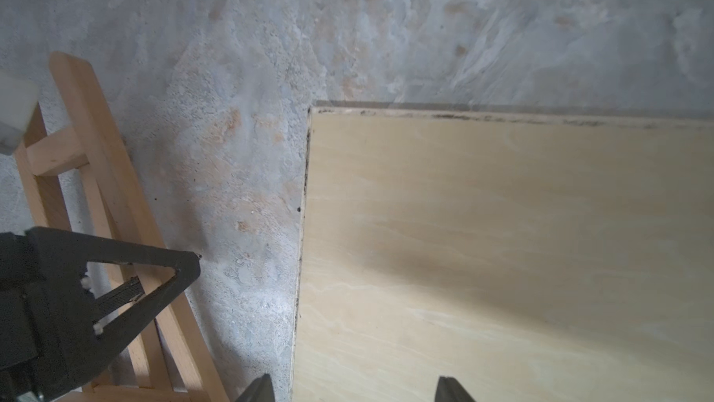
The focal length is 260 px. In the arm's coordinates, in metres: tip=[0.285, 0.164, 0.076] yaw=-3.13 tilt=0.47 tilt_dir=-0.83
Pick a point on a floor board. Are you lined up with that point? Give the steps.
Floor board: pixel (518, 254)
Where the gripper would land: (390, 317)
Offset right in the picture ≈ 0.063 m
Offset up in the picture ≈ 0.038 m
Picture right, in the arm's axes = (cos(yaw), sin(yaw)) = (cos(-3.13), sin(-3.13)) = (-1.000, -0.012)
Picture up, in the arm's axes = (-sin(yaw), cos(yaw)) = (0.012, -1.000)
Move = offset right × picture right + offset up × picture up = 0.063 × (-1.000, -0.012) + 0.038 × (0.012, -1.000) = (-0.063, -0.039) m
Target = tip + move = (0.285, 0.164) + (-0.063, -0.039) = (0.222, 0.125) m
Distance to move = √((-0.063)² + (-0.039)²) = 0.074 m
Lined up (within 0.02 m)? 0.074 ≥ 0.02, so no
